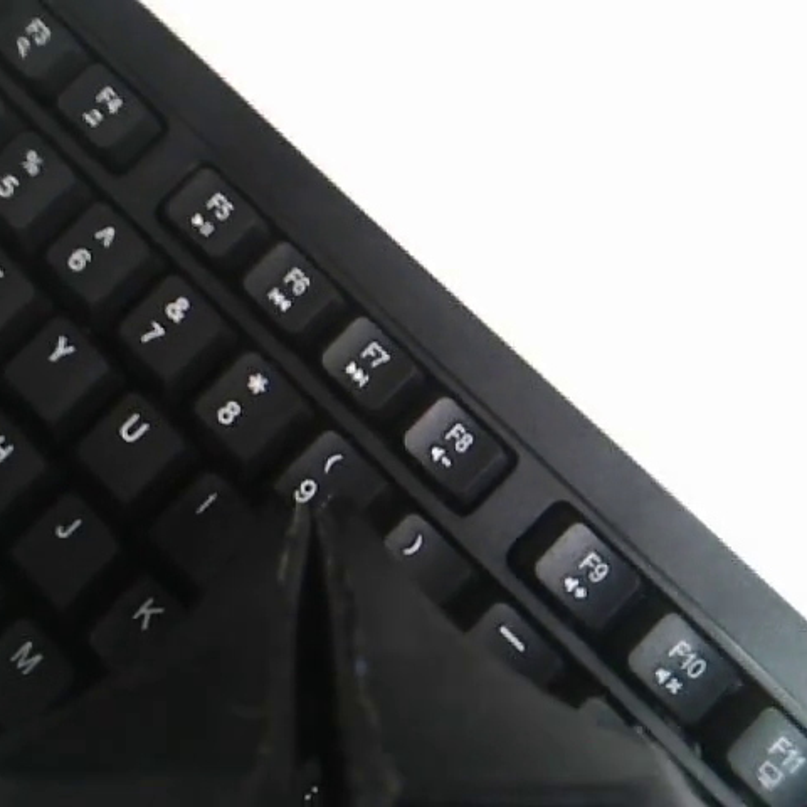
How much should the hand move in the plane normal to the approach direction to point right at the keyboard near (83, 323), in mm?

left 39 millimeters and up 30 millimeters

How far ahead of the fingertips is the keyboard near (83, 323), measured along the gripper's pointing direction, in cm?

4.0 centimeters

